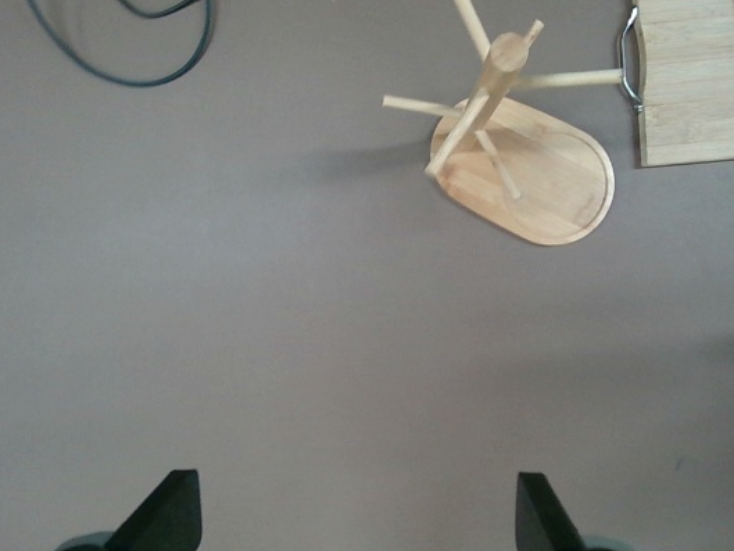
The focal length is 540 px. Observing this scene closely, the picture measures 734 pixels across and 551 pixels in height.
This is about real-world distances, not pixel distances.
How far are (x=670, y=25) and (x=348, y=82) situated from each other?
1.190ft

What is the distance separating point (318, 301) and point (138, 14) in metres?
0.394

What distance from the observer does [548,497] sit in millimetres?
130

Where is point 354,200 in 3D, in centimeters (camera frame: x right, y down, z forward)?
(-1.4, -8.7, 63.8)

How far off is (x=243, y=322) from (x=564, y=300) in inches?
15.11

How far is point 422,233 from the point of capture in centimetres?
63.4

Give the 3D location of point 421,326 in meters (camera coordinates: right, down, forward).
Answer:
(0.065, 0.062, 0.639)

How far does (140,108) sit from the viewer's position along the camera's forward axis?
65.2 cm

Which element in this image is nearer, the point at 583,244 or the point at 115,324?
the point at 583,244

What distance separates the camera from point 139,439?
2.205 feet

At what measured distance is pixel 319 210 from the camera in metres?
0.642

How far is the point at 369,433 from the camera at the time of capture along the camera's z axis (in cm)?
65.0

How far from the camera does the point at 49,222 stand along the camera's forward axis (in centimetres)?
66.7

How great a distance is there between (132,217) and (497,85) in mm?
473

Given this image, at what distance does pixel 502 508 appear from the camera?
25.27 inches

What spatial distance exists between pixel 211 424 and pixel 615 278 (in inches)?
20.41

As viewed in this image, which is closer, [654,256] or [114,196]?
[654,256]

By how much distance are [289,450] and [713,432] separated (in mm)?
517

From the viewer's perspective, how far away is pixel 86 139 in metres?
0.659

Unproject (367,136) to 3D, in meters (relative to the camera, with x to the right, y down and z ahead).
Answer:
(0.001, -0.161, 0.634)
